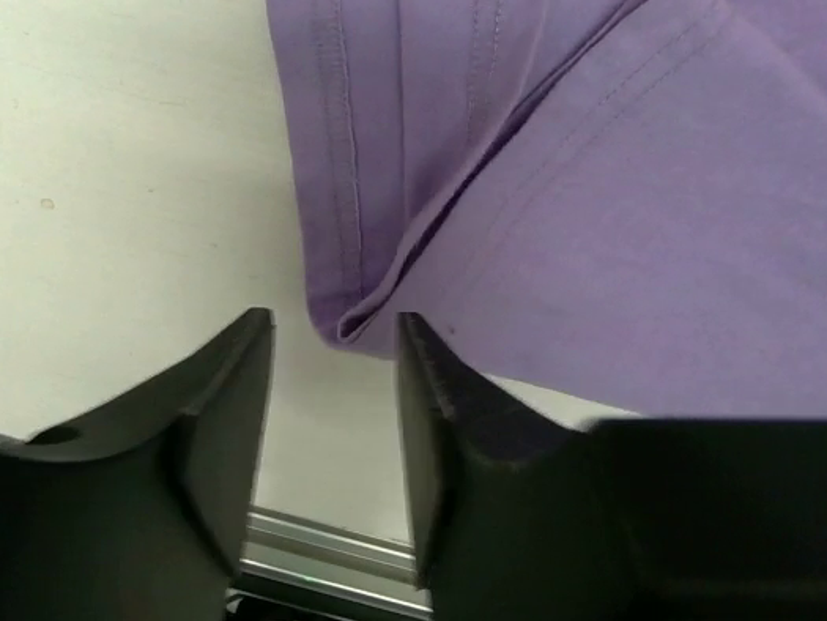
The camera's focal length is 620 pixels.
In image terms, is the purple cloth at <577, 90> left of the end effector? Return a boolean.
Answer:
false
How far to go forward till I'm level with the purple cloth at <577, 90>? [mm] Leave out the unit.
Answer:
65
